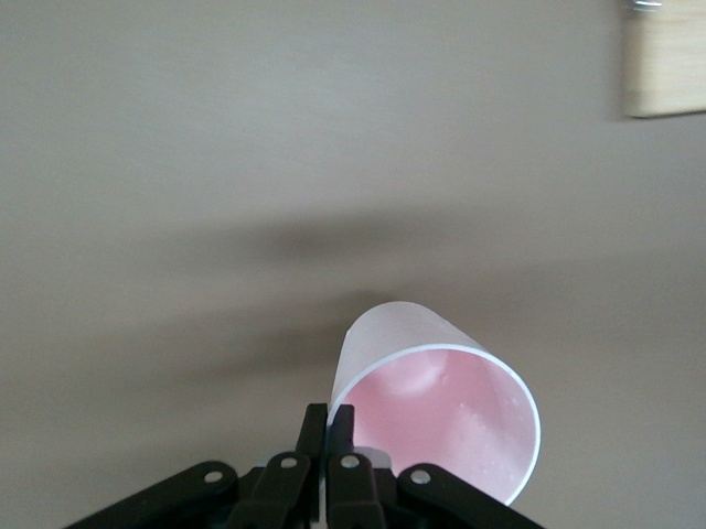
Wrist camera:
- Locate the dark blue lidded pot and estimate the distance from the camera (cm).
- not found
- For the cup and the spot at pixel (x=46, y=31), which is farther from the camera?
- the spot at pixel (x=46, y=31)
